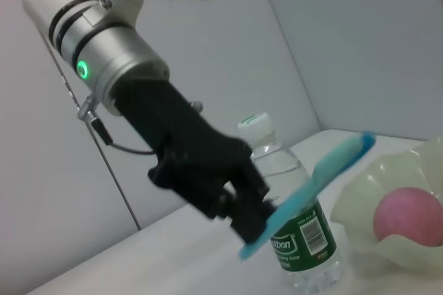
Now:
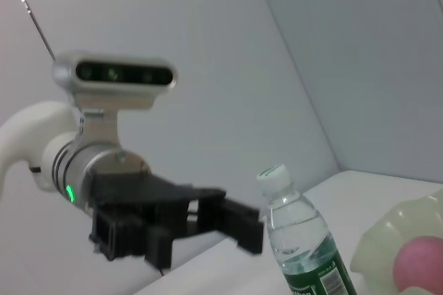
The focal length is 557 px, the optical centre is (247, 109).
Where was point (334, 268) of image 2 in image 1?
[314, 217]
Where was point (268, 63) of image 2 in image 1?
[251, 17]
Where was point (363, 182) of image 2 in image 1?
[344, 140]
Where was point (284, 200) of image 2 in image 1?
[266, 149]
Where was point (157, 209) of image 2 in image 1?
moved
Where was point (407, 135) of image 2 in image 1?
[391, 92]
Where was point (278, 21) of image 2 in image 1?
out of view
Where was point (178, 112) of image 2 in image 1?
hidden
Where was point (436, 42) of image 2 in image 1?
out of view
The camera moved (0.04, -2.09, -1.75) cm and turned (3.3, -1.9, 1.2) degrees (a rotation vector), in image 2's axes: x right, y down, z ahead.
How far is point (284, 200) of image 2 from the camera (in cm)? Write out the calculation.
Match in image 1: (266, 149)
Lens distortion: small
Without the rotation = (266, 149) rotated by (-3.3, 1.9, -1.2) degrees = (286, 181)
Parallax in y = 181 − 200 = -19 px
Pixels from centre = 181 − 109 = 72 px
Depth = (focal length × move down − pixels from centre × move ahead) / parallax = (557 × (-2.09) − 72 × (-1.75)) / (-19) = (-1164.13 − (-126)) / (-19) = -1038.13 / (-19) = 54.6 cm
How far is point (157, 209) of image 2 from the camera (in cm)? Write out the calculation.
Match in image 1: it moved, so can't triangulate
Depth ≈ 40.4 cm
